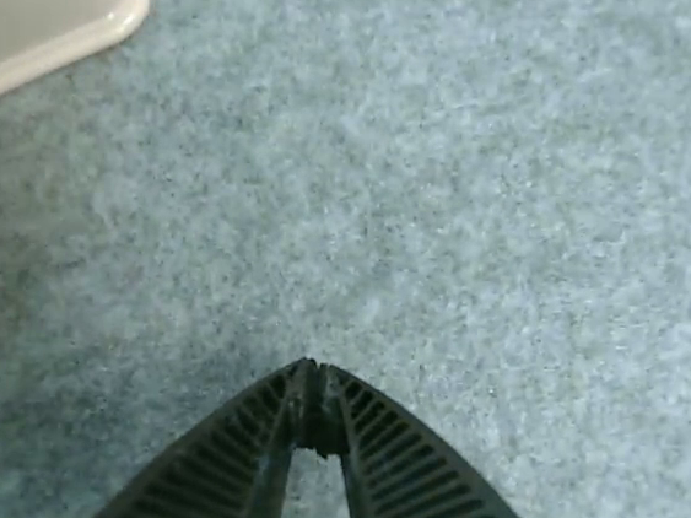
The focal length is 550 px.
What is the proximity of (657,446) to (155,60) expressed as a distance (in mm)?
166

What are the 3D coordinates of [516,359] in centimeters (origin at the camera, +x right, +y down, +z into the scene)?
(4.3, 2.5, 13.8)

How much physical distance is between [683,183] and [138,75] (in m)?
0.150

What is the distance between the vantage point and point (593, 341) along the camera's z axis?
5.44 inches

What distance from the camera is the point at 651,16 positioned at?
15.4cm

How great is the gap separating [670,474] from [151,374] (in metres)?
0.130

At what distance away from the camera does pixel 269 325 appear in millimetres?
142

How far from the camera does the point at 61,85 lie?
15.8cm

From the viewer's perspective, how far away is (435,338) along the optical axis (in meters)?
0.140

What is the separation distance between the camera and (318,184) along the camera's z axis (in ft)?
0.488

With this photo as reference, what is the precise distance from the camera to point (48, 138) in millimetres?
154

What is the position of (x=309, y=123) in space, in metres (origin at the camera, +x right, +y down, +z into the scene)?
(-0.010, -0.037, 0.152)

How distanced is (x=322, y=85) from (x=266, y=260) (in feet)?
0.168

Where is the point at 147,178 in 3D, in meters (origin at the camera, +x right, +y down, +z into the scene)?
(-0.053, -0.022, 0.151)

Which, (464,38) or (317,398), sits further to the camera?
(464,38)

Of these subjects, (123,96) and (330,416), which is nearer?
(330,416)

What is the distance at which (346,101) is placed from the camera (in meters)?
0.153

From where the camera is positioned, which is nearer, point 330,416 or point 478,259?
point 330,416

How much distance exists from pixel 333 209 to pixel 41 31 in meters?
0.091

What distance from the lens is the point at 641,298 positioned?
140 mm

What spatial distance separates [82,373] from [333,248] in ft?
0.233
